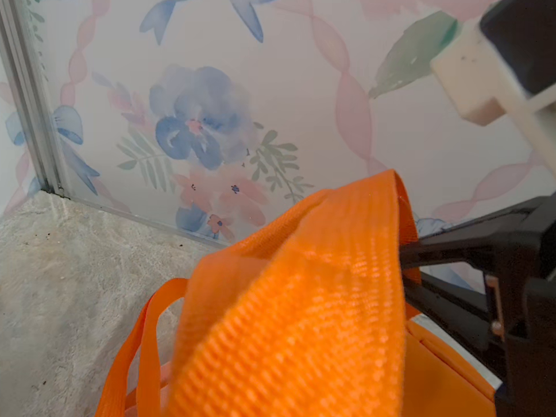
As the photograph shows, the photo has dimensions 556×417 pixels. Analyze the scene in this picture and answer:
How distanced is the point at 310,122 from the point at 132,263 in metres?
0.280

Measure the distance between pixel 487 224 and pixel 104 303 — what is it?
0.396 metres

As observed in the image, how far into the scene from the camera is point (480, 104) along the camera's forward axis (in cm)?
14.7

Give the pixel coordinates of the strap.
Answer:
(297, 363)

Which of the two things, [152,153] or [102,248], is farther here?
[152,153]

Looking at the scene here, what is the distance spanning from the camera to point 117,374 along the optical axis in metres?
0.327

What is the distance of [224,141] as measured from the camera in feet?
1.669

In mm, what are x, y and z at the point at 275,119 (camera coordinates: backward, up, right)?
(-474, 101, -7)

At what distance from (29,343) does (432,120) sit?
1.568ft

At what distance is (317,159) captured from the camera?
0.490 m

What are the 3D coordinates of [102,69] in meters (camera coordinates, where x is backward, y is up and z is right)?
(-0.494, 0.180, -0.242)

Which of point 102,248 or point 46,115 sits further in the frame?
point 46,115

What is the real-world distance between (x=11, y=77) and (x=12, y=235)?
0.721 feet

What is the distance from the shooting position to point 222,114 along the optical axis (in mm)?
488

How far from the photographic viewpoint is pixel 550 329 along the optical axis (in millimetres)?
132

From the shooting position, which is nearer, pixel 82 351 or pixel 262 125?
pixel 82 351

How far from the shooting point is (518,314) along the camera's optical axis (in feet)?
0.512

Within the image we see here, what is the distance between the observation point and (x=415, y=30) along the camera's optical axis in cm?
38.8
